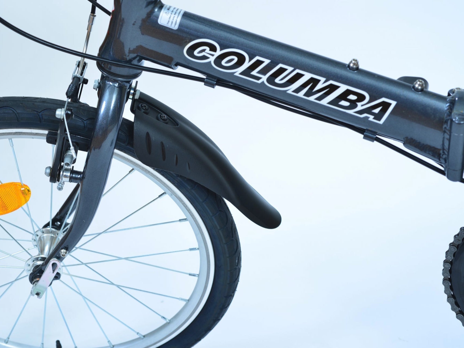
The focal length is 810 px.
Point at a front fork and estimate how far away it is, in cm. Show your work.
Pixel: (89, 178)
Edges: (41, 296), (124, 82)
Size in the image = sqrt((124 - 41)^2 + (296 - 82)^2) = 230 px
Actual size: about 28.8 cm
Depth = focal length * actual size / size in the image = 810 * 28.8 / 230 = 101.4 cm
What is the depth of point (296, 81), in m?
0.923
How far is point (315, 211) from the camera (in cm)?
155.3
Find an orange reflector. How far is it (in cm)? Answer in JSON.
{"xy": [2, 199], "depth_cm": 105.9}
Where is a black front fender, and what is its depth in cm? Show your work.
Pixel: (193, 158)
Edges: (131, 108), (279, 223)
Size in the image = sqrt((279 - 131)^2 + (223 - 108)^2) = 187 px
Actual size: about 23.5 cm
Depth = focal length * actual size / size in the image = 810 * 23.5 / 187 = 101.8 cm
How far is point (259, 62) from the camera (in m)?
0.917
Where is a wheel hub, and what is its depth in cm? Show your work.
Pixel: (44, 250)
Edges: (31, 282), (50, 227)
Size in the image = sqrt((50 - 31)^2 + (282 - 227)^2) = 58 px
Actual size: about 8.5 cm
Depth = focal length * actual size / size in the image = 810 * 8.5 / 58 = 118.7 cm
